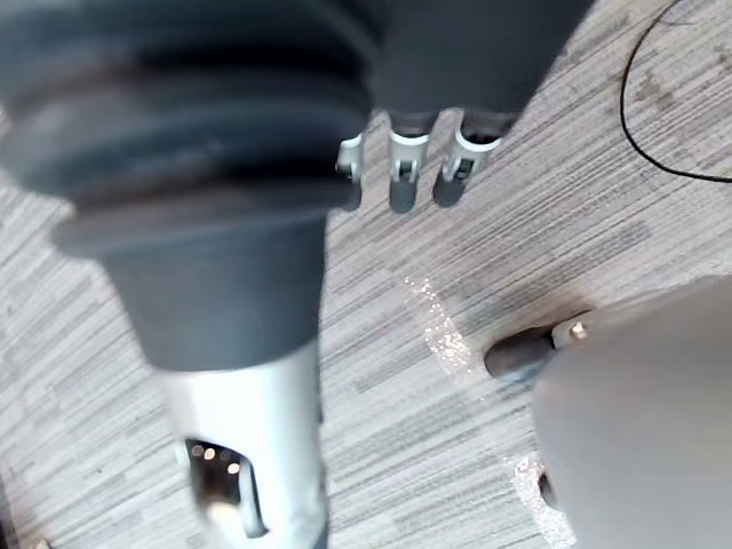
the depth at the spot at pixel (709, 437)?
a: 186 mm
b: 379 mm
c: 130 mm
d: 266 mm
c

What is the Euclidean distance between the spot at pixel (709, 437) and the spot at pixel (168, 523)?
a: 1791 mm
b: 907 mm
b

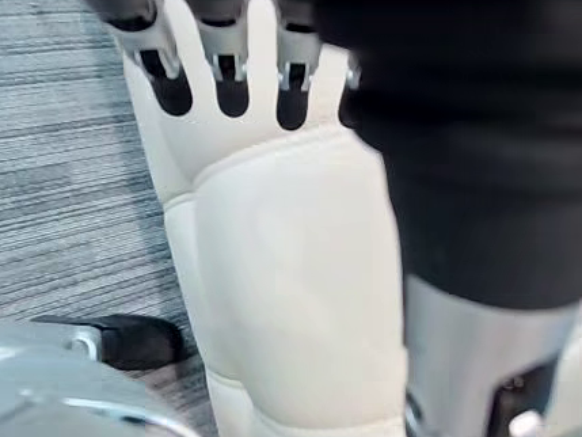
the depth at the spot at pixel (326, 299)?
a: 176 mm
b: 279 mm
b

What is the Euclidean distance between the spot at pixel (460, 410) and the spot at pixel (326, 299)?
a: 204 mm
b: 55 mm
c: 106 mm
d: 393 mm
a

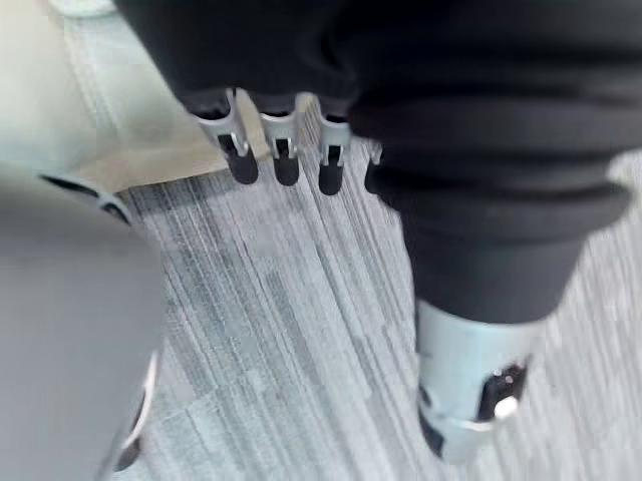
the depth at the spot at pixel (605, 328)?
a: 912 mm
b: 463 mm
a

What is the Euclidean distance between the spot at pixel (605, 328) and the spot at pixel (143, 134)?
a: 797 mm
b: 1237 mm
b

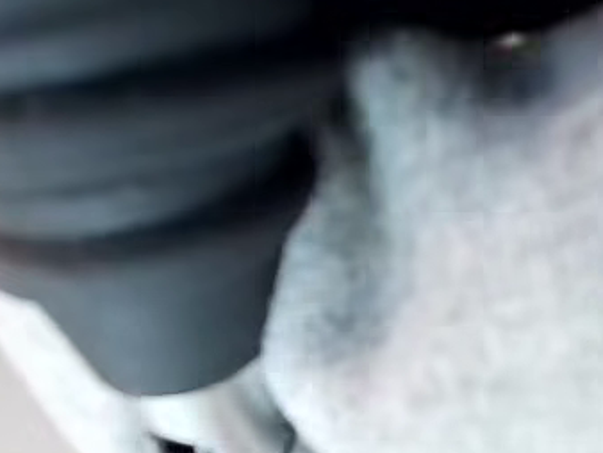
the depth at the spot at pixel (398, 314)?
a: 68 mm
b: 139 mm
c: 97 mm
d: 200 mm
a

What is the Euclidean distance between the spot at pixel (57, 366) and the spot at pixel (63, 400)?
7 mm

